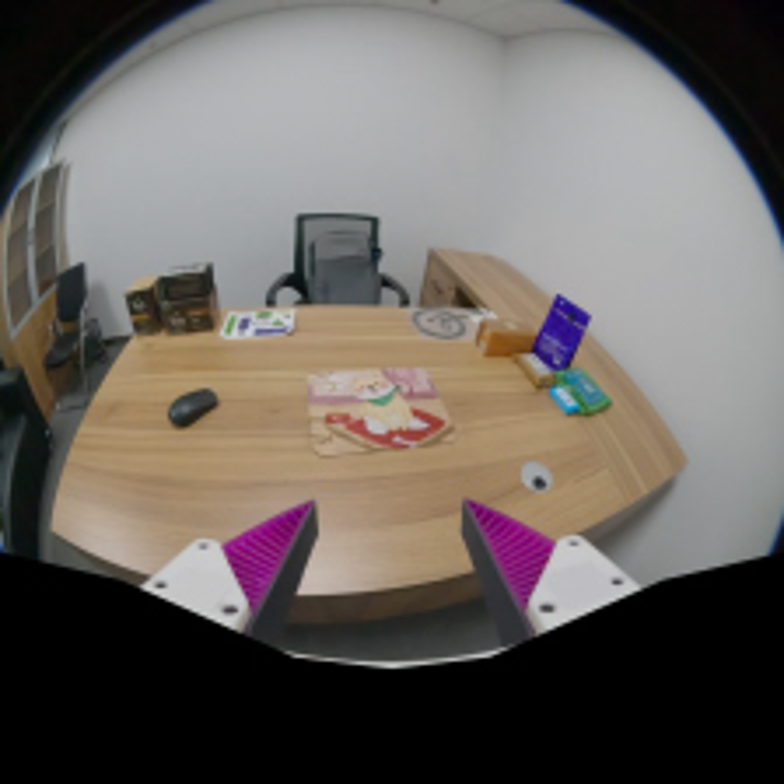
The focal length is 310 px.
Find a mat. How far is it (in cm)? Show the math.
Pixel: (376, 414)
Edge pixels: (309, 413), (442, 405)
Apparent size = sqrt((442 - 309)^2 + (413 - 405)^2) = 133 px
Actual size ≈ 25.5 cm
Depth = focal length * actual size / apparent size = 310 * 25.5 / 133 = 59.4 cm
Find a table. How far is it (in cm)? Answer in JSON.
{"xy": [211, 491], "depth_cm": 38.5}
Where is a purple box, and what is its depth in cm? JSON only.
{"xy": [561, 334], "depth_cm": 72.9}
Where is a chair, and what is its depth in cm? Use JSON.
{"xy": [337, 257], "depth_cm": 129.3}
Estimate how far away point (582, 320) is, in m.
0.667
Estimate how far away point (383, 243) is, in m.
1.789
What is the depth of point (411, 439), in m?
0.530
